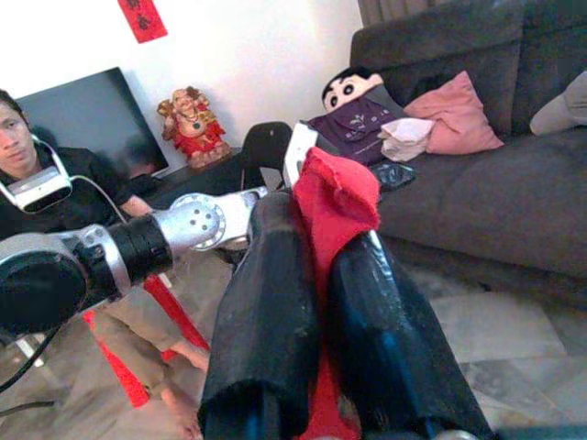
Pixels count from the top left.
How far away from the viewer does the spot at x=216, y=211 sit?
32.3cm.

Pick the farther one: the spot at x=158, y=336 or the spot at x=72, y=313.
The spot at x=158, y=336.

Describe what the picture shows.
A black gripper holds a red cloth in a living room, with a robot arm and a seated person on the left and a dark sofa on the right.

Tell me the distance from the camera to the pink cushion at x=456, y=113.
128.0cm.

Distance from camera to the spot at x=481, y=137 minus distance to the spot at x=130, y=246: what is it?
91.7cm.

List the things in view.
A gripper, a red cloth, a robot arm, a person, a flat screen, a laughing Buddha statue, a dark sofa, cushions and a red wall decoration.

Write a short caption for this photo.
Robot gripper holding red cloth

